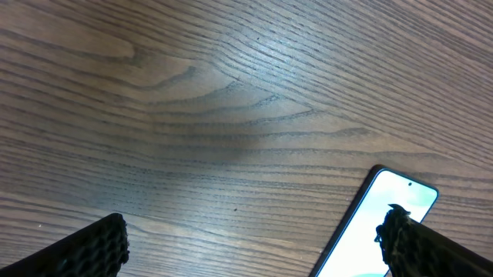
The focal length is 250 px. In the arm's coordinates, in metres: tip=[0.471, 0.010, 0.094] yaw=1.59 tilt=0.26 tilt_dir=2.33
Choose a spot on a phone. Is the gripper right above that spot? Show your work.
Phone: pixel (368, 229)
Where the gripper would land: (221, 146)
Gap right in the image ≈ 0.134 m
Gap up in the image ≈ -0.086 m
Image right, in the arm's axes = (cos(yaw), sin(yaw)) = (cos(1.59), sin(1.59)) = (-0.019, 1.000)
Image up, in the arm's axes = (-sin(yaw), cos(yaw)) = (-1.000, -0.019)
Move = gap right × image right + gap up × image up = 0.134 × (-0.019, 1.000) + (-0.086) × (-1.000, -0.019) = (0.083, 0.136) m
New position = tip + move = (0.471, 0.010) + (0.083, 0.136) = (0.554, 0.146) m
Distance to move = √(0.083² + 0.136²) = 0.159 m
Lined up (within 0.02 m)? 0.159 ≥ 0.02, so no
